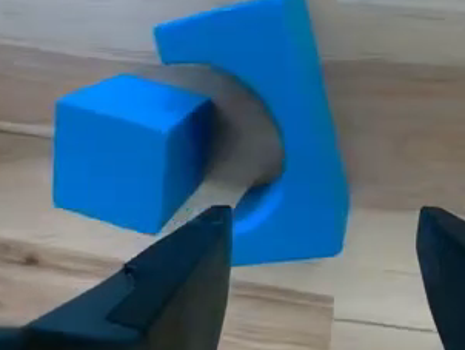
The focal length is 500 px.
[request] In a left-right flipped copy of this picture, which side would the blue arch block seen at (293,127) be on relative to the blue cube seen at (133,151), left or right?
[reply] left
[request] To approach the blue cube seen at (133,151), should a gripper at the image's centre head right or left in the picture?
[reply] left
